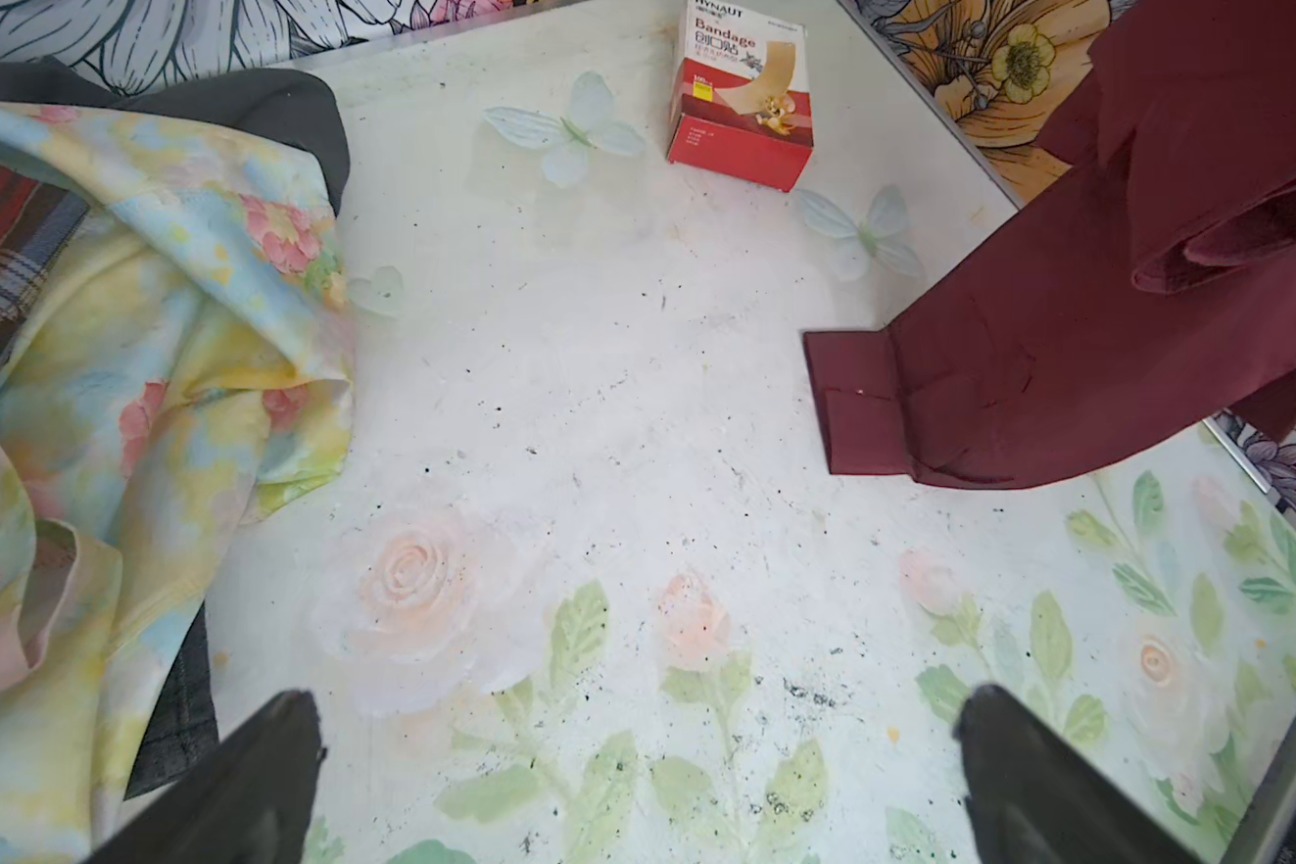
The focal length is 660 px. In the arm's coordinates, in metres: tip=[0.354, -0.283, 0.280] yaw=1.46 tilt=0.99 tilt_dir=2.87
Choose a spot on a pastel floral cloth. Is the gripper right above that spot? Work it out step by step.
Pastel floral cloth: pixel (148, 427)
Where the gripper would land: (508, 747)
Error right in the picture ≈ -0.162 m
Error up in the picture ≈ 0.110 m
Picture right, in the arm's axes = (cos(yaw), sin(yaw)) = (cos(1.46), sin(1.46)) = (0.111, 0.994)
Picture up, in the arm's axes = (-sin(yaw), cos(yaw)) = (-0.994, 0.111)
Move = error right * picture right + error up * picture up = -0.162 * (0.111, 0.994) + 0.110 * (-0.994, 0.111) = (-0.127, -0.149) m
New position = tip + move = (0.354, -0.283) + (-0.127, -0.149) = (0.227, -0.432) m
Distance to move = sqrt((-0.127)^2 + (-0.149)^2) = 0.196 m
Lined up (within 0.02 m)? 0.196 >= 0.02, so no
